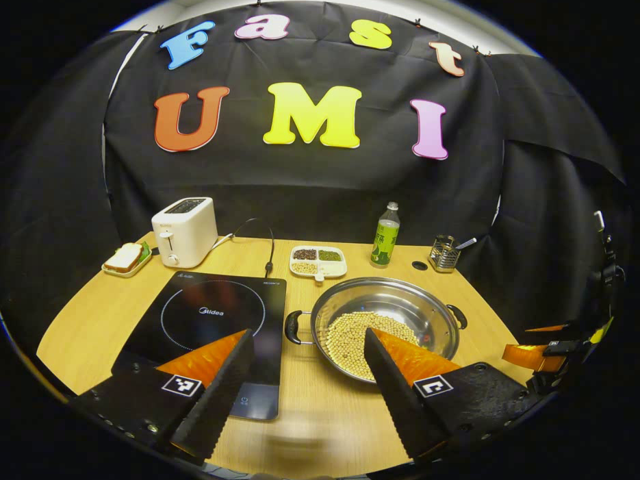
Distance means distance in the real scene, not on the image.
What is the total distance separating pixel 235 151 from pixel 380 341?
744 mm

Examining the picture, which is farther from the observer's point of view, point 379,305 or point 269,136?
point 269,136

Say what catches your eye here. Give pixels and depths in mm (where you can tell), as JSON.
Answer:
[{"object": "wooden table", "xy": [105, 321]}, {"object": "pot", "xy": [385, 324], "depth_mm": 381}, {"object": "induction cooktop", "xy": [208, 326], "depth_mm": 293}]

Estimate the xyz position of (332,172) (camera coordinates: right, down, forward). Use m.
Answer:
(0.044, -0.264, 0.727)

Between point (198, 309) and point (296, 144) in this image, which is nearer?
point (198, 309)

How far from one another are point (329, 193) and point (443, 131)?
550 mm

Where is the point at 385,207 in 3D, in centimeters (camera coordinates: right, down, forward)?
(25.3, -14.1, 80.9)

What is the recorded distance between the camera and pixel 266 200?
0.74 meters

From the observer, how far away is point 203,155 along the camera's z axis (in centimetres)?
63.3

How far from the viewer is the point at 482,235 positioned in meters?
0.80

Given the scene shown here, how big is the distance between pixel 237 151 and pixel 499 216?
1.09 m

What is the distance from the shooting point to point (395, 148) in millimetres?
705

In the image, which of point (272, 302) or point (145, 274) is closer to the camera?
point (272, 302)

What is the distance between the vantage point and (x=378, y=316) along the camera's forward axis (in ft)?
1.32

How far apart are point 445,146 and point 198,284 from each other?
3.166ft

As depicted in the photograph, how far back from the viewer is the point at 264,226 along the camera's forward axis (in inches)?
30.78

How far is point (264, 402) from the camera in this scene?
19.1 cm

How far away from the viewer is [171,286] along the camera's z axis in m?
0.37
